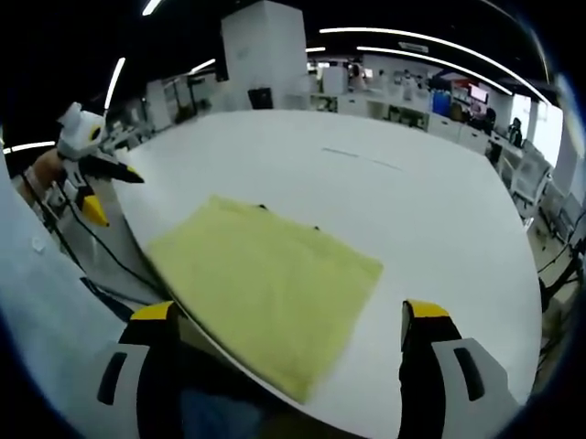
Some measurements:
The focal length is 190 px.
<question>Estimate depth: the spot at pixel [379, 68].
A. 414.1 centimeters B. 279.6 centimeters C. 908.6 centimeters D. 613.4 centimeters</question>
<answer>A. 414.1 centimeters</answer>
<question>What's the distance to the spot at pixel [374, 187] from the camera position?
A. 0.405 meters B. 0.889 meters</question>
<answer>A. 0.405 meters</answer>
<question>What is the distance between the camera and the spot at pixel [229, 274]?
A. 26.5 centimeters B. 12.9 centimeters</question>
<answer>A. 26.5 centimeters</answer>
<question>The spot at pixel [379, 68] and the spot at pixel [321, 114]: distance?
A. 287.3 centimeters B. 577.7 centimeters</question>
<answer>B. 577.7 centimeters</answer>
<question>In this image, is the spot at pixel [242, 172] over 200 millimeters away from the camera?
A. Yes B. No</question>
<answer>A. Yes</answer>
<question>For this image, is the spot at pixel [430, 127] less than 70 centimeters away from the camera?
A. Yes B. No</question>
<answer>B. No</answer>
